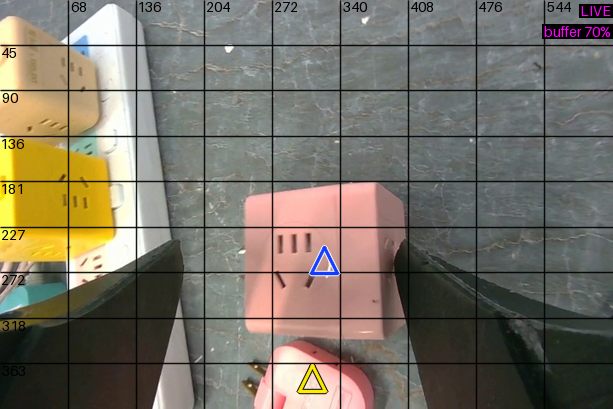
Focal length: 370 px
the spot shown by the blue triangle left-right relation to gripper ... Right.
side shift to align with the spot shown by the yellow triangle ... Right 0.5 inches.
